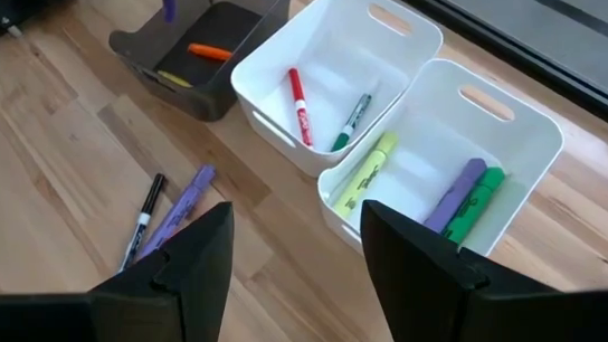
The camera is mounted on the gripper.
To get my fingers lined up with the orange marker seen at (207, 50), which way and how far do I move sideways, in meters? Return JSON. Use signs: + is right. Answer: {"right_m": -0.088}
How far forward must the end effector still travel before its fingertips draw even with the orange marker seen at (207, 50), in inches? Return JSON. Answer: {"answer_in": 15.1}
